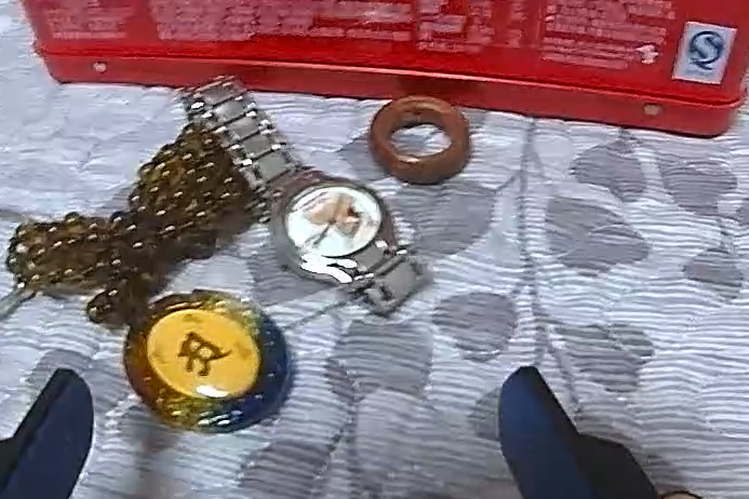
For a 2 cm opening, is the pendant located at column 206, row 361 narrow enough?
No
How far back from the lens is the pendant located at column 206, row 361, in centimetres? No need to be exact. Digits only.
14
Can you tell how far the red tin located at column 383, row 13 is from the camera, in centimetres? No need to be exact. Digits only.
18
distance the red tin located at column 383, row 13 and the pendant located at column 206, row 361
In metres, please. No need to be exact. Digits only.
0.10
